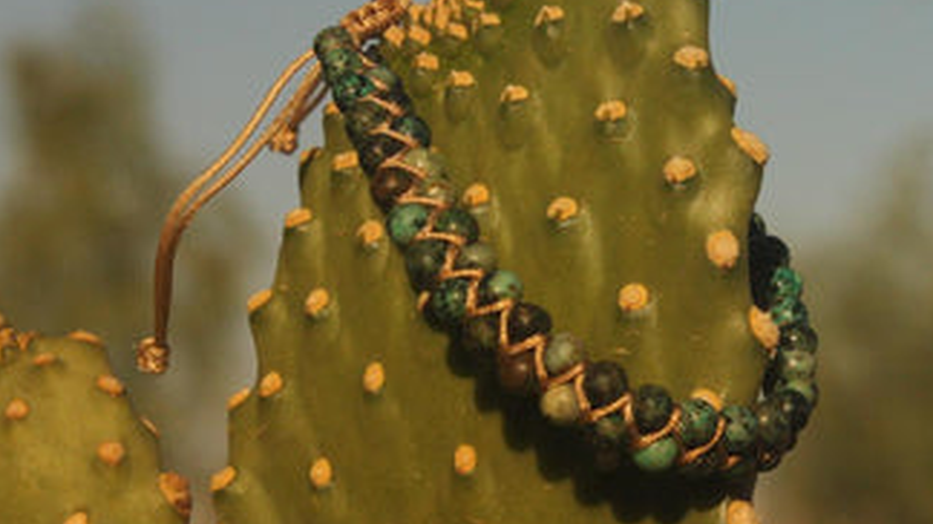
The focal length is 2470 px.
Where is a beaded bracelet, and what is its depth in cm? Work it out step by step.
Position in the image: (496, 292)
Opposite edges: (254, 113), (790, 447)
Size in the image = sqrt((790 - 254)^2 + (447 - 113)^2) = 632 px
Physical size ≈ 7.2 cm
Depth = focal length * physical size / size in the image = 2470 * 7.2 / 632 = 28.1 cm
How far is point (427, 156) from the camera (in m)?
0.294
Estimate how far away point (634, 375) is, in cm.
28.0
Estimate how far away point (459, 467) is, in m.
0.283
